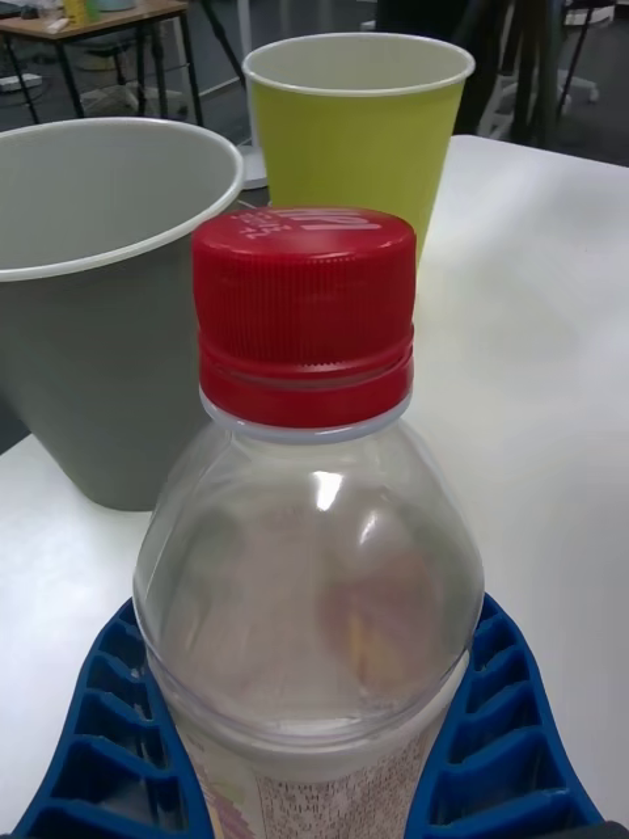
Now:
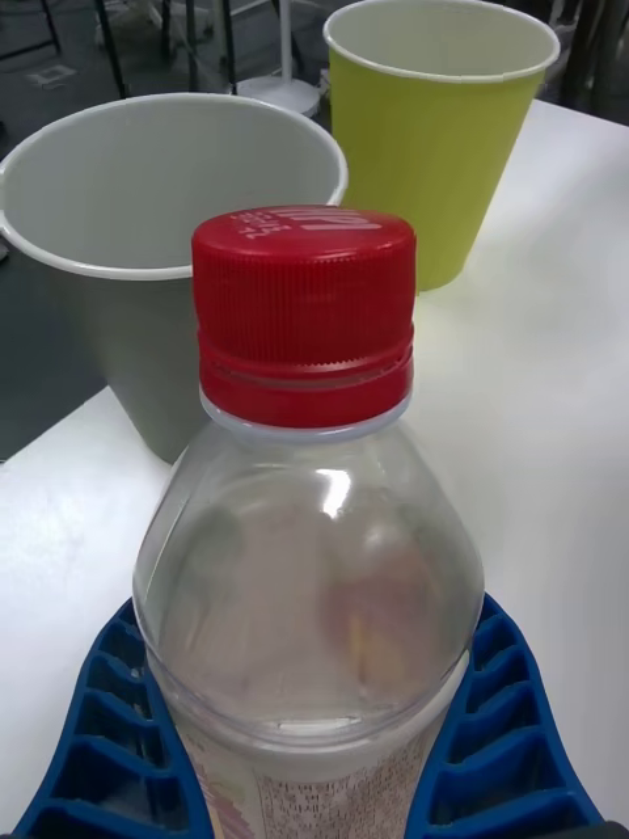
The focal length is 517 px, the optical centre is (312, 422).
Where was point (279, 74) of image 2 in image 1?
[249, 143]
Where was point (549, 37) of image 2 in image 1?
[470, 56]
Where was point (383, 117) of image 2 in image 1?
[310, 136]
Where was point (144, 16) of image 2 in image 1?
[122, 101]
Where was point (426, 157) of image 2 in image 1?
[358, 174]
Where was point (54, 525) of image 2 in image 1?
out of view
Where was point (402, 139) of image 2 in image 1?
[332, 156]
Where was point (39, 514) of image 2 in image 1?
out of view
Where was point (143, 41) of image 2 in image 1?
hidden
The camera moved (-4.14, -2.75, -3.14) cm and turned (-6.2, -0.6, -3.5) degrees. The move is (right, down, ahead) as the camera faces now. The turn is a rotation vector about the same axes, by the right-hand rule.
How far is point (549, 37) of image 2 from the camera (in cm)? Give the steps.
In image 1: (470, 56)
Lens distortion: small
Corrected for the turn = (470, 56) rotated by (6.2, 0.6, 3.5) degrees = (516, -25)
Disparity in y = -25 - 37 = -62 px
Pixels from centre = -25 - 422 = -447 px
Depth = (focal length × move down - pixels from centre × move ahead) / disparity = (517 × (-2.75) - (-447) × (-3.14)) / (-62) = (-1421.75 - 1403.58) / (-62) = -2825.33 / (-62) = 45.6 cm
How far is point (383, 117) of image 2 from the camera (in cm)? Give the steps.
In image 1: (310, 136)
Lens distortion: small
Corrected for the turn = (310, 136) rotated by (6.2, 0.6, 3.5) degrees = (336, 59)
Disparity in y = 59 - 117 = -58 px
Pixels from centre = 59 - 422 = -363 px
Depth = (focal length × move down - pixels from centre × move ahead) / disparity = (517 × (-2.75) - (-363) × (-3.14)) / (-58) = (-1421.75 - 1139.82) / (-58) = -2561.57 / (-58) = 44.2 cm
